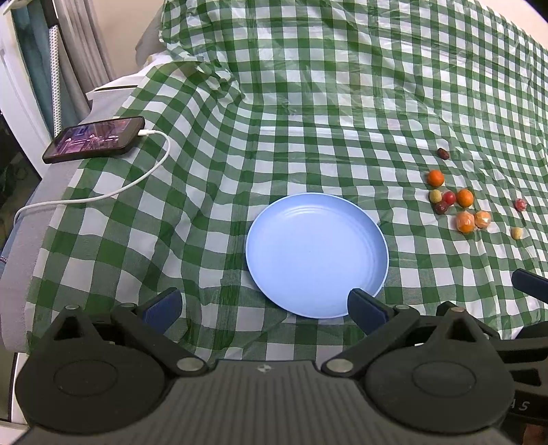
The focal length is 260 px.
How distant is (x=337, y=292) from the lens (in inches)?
12.51

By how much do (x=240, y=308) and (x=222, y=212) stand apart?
159 millimetres

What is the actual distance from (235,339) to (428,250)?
0.320 meters

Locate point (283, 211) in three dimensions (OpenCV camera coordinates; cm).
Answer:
(2.6, -2.5, 38.7)

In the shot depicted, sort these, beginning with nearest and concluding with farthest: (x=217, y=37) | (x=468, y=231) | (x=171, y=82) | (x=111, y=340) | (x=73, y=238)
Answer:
1. (x=111, y=340)
2. (x=73, y=238)
3. (x=468, y=231)
4. (x=171, y=82)
5. (x=217, y=37)

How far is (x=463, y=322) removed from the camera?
70 millimetres

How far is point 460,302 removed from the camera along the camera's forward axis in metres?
0.286

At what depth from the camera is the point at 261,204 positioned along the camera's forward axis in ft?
1.348

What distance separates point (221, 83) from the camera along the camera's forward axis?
482 millimetres

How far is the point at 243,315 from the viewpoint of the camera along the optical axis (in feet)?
0.973

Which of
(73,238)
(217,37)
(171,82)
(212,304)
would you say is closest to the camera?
(73,238)

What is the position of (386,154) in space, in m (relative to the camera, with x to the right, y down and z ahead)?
(0.256, -0.156, 0.481)

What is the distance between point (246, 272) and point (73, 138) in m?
0.320

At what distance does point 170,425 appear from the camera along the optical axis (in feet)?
0.119

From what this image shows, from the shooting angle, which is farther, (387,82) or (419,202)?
(387,82)

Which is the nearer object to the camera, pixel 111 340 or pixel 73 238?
pixel 111 340

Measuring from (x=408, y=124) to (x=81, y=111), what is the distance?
0.956 metres

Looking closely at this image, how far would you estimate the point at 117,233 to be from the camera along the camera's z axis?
9.16 inches

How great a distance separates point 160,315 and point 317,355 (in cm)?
23.2

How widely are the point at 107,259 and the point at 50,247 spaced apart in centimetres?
7.0

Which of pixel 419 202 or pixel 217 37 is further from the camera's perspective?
pixel 217 37

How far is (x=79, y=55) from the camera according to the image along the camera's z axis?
508mm

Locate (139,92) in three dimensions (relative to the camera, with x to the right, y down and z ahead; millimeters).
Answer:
(-217, -231, 352)
